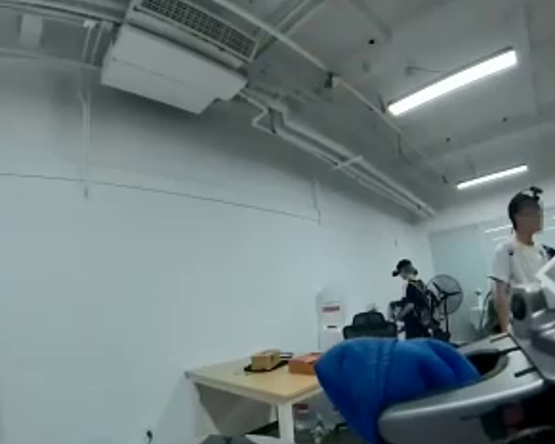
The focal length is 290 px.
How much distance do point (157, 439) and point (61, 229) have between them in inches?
59.93

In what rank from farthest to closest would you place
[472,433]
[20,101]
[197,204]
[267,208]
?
[267,208], [197,204], [20,101], [472,433]

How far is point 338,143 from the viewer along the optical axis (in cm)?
307.3

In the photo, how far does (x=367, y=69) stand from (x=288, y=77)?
0.935 m

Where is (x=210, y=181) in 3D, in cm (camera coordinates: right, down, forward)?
(-54.4, -34.5, 238.1)

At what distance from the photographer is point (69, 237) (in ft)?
4.736

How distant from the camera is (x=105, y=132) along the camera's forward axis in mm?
1811

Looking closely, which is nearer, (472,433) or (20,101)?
(472,433)

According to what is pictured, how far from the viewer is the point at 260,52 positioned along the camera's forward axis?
249.6 centimetres

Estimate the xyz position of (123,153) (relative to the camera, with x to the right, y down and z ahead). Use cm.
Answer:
(-105.7, -52.8, 186.9)

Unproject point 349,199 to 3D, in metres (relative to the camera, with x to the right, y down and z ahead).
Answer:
(1.012, -0.334, 4.124)

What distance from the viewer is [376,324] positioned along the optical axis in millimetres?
2511

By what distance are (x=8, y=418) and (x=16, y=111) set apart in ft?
6.141

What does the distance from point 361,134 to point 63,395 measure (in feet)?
14.157

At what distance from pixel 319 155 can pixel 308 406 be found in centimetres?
248.8

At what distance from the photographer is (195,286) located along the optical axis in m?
1.990

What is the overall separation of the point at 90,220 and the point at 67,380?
99.8 cm

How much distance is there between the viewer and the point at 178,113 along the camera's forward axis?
233.1cm

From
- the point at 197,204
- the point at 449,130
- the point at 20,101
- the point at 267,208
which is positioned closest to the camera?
the point at 20,101

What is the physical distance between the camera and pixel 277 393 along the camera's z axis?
3.835 feet

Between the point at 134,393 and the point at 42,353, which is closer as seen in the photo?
the point at 42,353

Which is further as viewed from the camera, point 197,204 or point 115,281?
point 197,204

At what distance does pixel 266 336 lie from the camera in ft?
7.761
